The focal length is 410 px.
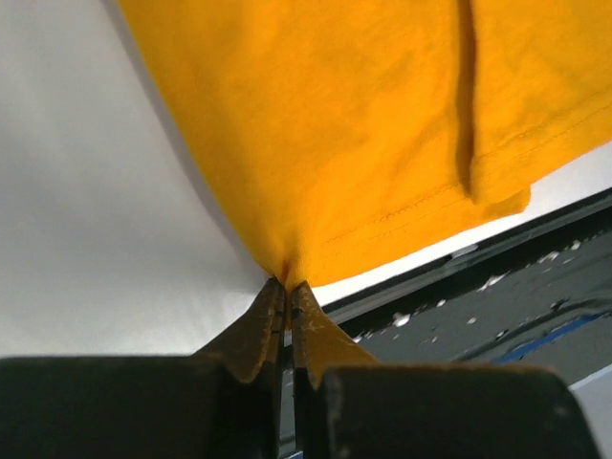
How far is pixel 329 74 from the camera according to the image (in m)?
0.120

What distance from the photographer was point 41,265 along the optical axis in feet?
0.386

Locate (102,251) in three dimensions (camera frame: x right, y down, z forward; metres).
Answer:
(-0.062, 0.007, 0.122)

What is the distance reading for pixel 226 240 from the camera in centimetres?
13.7

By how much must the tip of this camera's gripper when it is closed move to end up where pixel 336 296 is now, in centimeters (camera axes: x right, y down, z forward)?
(2.0, 0.7, 1.9)

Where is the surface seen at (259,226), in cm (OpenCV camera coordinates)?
(-1.5, -0.1, 13.3)

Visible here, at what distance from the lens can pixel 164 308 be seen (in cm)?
13.9

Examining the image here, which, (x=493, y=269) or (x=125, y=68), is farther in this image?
(x=493, y=269)

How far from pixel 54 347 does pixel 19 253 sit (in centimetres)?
3.6

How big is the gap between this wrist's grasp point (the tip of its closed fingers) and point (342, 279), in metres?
0.026

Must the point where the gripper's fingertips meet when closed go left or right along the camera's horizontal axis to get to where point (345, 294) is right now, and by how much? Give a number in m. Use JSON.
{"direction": "right", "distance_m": 0.023}

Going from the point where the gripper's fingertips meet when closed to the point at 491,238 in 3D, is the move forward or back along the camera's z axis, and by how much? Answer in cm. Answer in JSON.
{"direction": "forward", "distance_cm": 3.8}

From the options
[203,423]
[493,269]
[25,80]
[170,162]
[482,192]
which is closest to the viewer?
[203,423]

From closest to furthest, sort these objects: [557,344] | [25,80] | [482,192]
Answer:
[25,80]
[482,192]
[557,344]

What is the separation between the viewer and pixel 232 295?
148 millimetres

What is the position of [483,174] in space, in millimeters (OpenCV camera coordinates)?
(66, -20, 154)

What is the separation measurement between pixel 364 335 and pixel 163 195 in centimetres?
10.7

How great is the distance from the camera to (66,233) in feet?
0.381

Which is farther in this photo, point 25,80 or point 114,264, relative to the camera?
point 114,264

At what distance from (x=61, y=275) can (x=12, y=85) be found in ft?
0.181

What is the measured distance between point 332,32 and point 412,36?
0.085 feet

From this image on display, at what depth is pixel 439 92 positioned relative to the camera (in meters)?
0.137

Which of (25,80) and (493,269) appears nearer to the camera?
(25,80)

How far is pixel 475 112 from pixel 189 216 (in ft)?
0.337

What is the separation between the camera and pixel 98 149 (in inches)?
4.32

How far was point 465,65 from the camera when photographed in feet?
0.447

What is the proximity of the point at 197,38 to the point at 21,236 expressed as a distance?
7.3 centimetres
